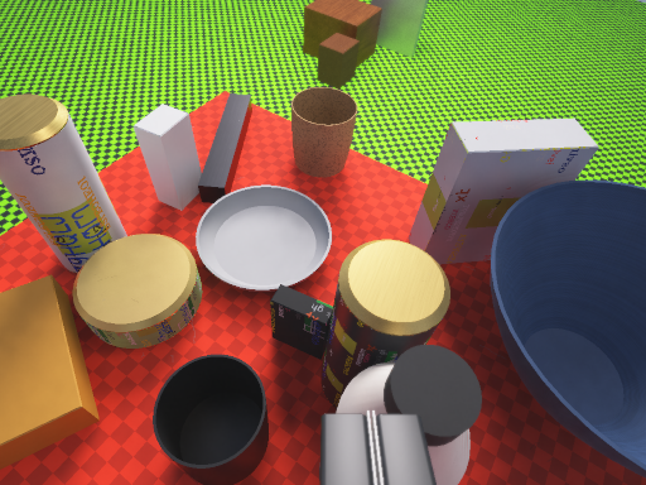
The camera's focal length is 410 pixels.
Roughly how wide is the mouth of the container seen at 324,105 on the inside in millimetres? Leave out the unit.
61
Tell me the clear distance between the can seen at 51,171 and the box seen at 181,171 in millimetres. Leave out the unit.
45
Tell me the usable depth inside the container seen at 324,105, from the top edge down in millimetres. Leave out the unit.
64
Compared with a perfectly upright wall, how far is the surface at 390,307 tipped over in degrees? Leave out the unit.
90
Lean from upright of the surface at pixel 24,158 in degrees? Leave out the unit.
0
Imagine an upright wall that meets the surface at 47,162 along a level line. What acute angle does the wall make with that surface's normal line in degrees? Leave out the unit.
90
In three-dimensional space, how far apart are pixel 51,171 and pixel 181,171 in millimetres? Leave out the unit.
116
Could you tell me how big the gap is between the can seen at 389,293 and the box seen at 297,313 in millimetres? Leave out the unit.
4
